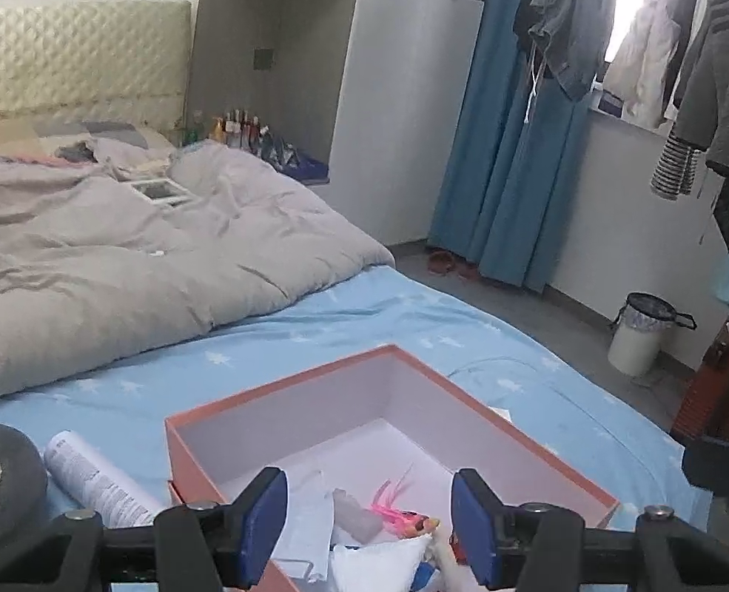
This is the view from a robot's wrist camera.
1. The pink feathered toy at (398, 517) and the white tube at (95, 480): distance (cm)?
roughly 32.9 cm
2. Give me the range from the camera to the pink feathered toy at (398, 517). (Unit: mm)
roughly 573 mm
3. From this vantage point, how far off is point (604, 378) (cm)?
roughly 206.5 cm
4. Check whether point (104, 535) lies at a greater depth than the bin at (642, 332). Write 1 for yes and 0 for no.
0
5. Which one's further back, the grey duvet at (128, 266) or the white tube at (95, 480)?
the grey duvet
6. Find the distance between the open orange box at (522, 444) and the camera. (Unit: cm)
roughly 56.1 cm
